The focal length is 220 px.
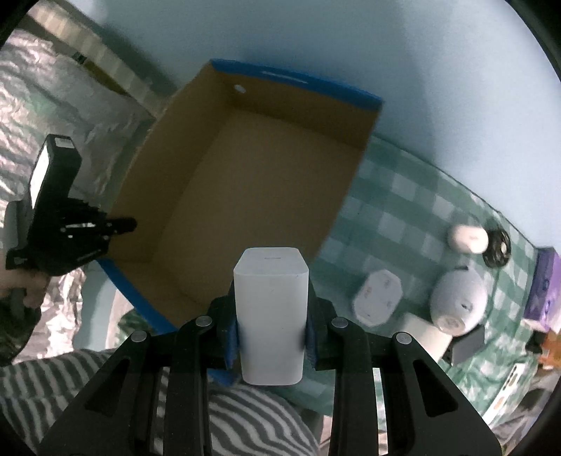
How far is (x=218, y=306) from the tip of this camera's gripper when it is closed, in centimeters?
4.7

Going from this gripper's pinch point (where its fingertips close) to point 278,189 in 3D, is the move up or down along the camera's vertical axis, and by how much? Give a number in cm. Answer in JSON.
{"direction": "up", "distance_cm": 8.8}

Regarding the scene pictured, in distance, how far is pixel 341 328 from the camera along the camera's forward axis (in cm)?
7.4

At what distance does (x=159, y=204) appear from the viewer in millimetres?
280

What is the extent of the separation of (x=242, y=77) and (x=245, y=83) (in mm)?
13

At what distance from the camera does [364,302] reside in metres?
0.224

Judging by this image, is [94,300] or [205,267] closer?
[205,267]

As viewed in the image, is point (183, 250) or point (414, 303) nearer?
point (414, 303)

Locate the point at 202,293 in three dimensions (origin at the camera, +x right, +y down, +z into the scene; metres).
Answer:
(-0.102, 0.093, 0.288)

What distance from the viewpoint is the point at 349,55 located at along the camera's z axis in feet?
0.549

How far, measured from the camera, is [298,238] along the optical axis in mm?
272

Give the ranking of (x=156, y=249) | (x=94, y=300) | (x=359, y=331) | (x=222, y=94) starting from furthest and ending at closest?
(x=94, y=300), (x=156, y=249), (x=222, y=94), (x=359, y=331)

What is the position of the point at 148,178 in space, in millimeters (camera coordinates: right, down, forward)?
(-162, -64, 241)

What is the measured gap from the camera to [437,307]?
17.8 centimetres

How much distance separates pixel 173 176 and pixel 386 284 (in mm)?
315

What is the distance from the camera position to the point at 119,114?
0.362m

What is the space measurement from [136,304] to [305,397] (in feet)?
0.833

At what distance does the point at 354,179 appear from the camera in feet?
0.882

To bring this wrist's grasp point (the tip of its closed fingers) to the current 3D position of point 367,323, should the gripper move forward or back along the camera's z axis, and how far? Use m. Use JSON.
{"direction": "forward", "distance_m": 0.090}

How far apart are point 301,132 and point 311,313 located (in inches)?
10.68

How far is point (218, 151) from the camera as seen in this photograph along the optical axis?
31.5 cm

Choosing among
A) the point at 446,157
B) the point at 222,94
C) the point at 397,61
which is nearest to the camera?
the point at 397,61

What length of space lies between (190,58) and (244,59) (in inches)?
4.65

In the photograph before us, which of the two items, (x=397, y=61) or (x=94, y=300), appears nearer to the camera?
(x=397, y=61)

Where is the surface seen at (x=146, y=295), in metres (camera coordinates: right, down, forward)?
(-0.150, 0.079, 0.214)

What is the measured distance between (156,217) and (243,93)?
224mm

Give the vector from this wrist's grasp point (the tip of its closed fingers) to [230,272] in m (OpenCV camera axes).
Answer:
(-0.059, 0.023, 0.155)
